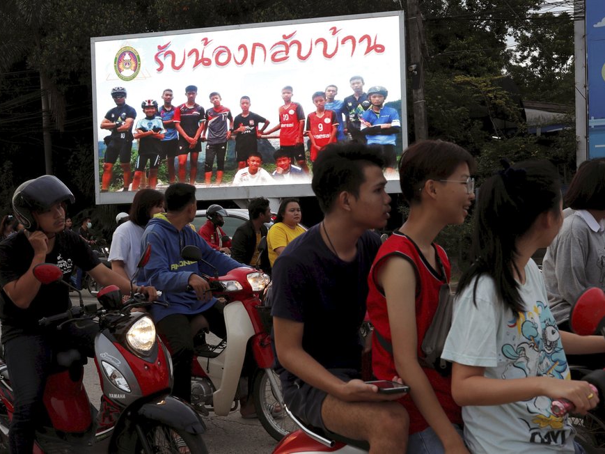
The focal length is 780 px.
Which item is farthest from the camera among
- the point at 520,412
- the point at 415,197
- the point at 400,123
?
the point at 400,123

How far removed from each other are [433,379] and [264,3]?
76.2 feet

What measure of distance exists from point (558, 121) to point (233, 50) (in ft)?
30.3

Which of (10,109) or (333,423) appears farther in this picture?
(10,109)

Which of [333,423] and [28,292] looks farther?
[28,292]

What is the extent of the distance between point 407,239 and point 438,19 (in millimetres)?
22089

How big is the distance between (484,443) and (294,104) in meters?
18.7

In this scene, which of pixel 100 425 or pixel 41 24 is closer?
pixel 100 425

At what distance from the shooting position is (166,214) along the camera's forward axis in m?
5.37

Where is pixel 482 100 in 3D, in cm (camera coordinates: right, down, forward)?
(522, -366, 2254)

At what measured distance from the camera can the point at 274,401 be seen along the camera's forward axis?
17.3 feet

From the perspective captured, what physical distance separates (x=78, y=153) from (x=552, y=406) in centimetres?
2664

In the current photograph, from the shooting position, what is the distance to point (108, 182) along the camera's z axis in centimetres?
2226

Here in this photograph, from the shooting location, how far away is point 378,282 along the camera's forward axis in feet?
7.53

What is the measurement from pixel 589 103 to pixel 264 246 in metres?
10.2

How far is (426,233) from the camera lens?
2362 mm

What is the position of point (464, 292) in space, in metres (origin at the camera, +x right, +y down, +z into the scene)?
(0.43, 0.17, 2.09)

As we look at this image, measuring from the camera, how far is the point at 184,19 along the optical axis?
23903 mm

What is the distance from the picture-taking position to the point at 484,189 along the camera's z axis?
2149 millimetres

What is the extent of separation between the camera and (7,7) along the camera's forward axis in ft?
82.7

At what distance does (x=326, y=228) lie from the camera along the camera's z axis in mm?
2628

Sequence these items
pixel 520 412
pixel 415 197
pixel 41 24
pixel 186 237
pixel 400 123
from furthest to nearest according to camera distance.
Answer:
pixel 41 24 > pixel 400 123 > pixel 186 237 > pixel 415 197 > pixel 520 412

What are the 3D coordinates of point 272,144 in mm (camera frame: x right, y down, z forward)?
(-789, -2174, 20569)
